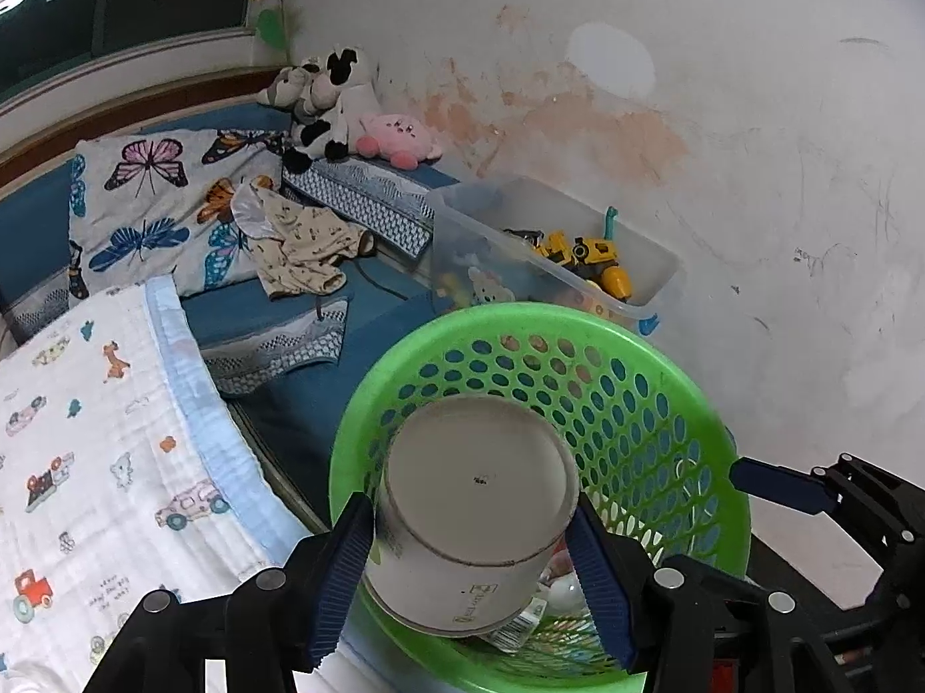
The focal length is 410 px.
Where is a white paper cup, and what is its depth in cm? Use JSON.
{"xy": [476, 495], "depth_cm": 10.2}
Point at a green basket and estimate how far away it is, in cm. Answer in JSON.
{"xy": [654, 453], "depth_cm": 31.7}
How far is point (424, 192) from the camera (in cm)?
82.5
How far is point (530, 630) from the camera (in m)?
0.26
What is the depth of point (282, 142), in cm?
88.3
